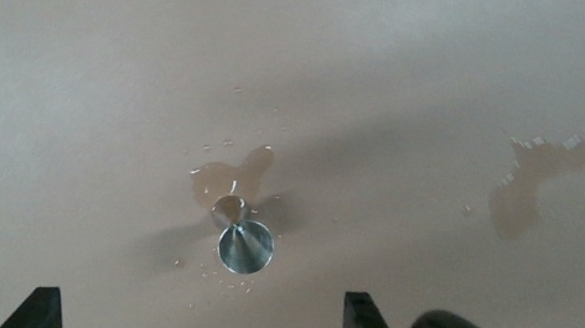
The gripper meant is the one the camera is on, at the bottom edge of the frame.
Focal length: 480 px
The small silvery hourglass-shaped metal measure - right of the hand or not?
A: Yes B: No
=> A
Tell me the along-axis distance from the gripper's tips to the small silvery hourglass-shaped metal measure.
A: 0.134 m B: 0.470 m C: 0.251 m
=> C
